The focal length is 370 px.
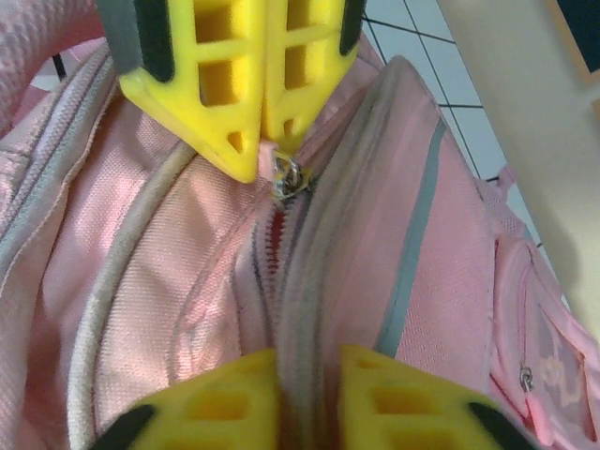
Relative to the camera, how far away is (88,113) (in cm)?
10.8

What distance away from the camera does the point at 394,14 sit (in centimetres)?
42.8

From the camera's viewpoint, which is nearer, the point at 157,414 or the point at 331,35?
the point at 157,414

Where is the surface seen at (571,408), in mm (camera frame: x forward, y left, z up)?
(252, -186, -123)

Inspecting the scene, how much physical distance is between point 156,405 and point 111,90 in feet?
0.31

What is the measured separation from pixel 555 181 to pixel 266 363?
1.765ft

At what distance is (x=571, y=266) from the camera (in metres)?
0.48

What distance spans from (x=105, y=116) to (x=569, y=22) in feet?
1.82

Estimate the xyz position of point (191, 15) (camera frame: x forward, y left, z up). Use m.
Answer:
(0.066, 0.019, 0.039)

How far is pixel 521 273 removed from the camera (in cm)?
25.3

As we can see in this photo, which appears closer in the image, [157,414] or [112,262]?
[157,414]

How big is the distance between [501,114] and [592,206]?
0.544ft

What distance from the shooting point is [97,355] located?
84 mm

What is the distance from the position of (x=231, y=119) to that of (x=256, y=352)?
0.05 m

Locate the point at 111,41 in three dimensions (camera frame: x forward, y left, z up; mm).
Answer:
(73, 37, 37)

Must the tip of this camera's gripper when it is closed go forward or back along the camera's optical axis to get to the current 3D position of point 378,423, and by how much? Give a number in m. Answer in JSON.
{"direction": "back", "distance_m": 0.035}

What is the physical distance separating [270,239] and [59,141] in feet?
0.22

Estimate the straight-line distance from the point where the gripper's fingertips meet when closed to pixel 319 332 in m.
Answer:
0.02

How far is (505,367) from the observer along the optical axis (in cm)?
21.1

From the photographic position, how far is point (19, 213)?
96mm

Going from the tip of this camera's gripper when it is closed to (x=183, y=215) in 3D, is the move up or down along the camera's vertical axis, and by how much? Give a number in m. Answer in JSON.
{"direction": "up", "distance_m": 0.038}

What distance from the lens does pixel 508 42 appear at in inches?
19.41

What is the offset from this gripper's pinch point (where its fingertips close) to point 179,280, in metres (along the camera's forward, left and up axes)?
(0.001, 0.032, 0.021)

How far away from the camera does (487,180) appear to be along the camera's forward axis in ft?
1.45
